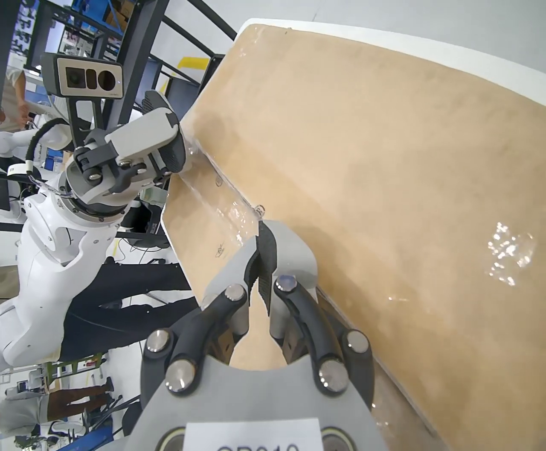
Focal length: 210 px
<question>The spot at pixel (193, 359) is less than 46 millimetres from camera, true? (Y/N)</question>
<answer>N</answer>
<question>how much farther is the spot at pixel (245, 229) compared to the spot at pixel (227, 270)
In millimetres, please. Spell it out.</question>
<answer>sixty-seven millimetres</answer>
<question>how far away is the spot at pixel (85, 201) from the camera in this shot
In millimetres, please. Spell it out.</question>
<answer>one hundred seventy-four millimetres</answer>
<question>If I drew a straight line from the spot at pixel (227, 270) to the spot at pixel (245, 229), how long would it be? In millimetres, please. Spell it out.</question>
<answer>seventy millimetres</answer>
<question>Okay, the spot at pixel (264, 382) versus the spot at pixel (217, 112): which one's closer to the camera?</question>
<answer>the spot at pixel (264, 382)</answer>
